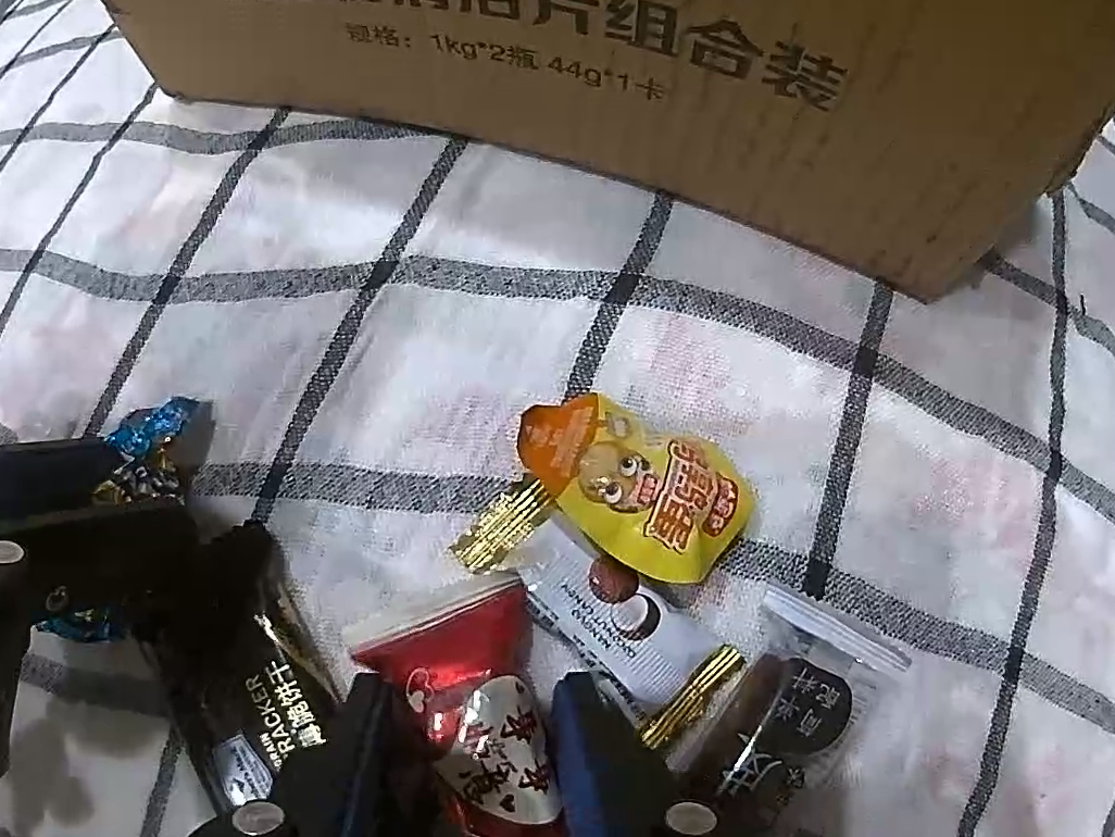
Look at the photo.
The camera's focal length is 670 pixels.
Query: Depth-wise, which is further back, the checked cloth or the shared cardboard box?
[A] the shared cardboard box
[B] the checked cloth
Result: [B] the checked cloth
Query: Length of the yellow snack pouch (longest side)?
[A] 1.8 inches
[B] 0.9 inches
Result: [A] 1.8 inches
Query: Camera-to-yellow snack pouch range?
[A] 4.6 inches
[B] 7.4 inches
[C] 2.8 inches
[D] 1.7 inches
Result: [A] 4.6 inches
